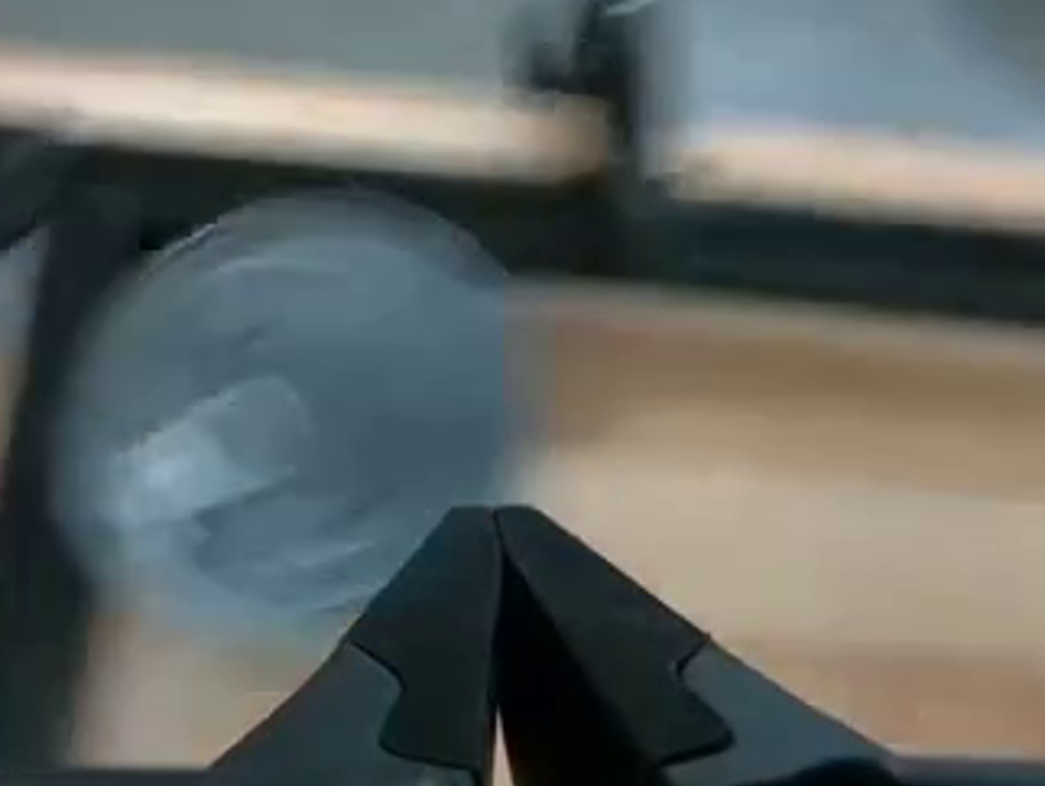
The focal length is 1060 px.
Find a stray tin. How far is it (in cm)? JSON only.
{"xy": [280, 407], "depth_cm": 21.8}
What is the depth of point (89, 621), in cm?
21.9
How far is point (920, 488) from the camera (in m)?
0.23
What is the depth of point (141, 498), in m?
0.21
